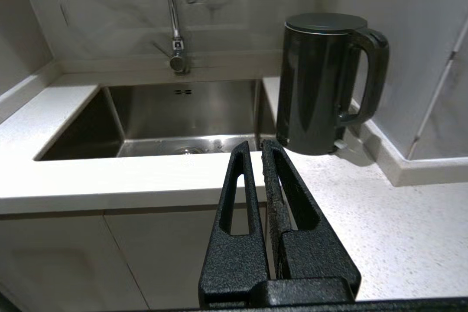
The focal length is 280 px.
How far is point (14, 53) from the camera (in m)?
0.717
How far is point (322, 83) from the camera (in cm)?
44.5
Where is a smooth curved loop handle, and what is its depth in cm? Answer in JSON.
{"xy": [368, 39], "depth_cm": 38.3}
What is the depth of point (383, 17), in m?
0.489
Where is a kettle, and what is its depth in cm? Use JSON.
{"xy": [328, 37], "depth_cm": 40.4}
